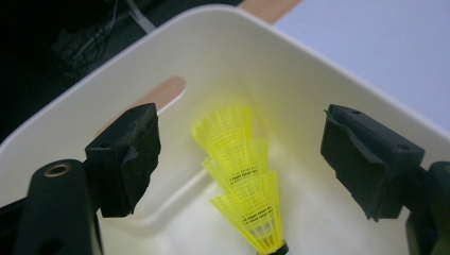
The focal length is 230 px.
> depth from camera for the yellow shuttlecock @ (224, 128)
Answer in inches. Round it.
9 in
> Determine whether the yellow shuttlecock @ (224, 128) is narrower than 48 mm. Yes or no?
Yes
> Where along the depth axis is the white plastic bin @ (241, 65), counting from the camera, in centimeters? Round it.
18 cm
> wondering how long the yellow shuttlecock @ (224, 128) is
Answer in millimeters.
58 mm
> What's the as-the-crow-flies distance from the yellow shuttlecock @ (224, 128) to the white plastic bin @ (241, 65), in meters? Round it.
0.06 m
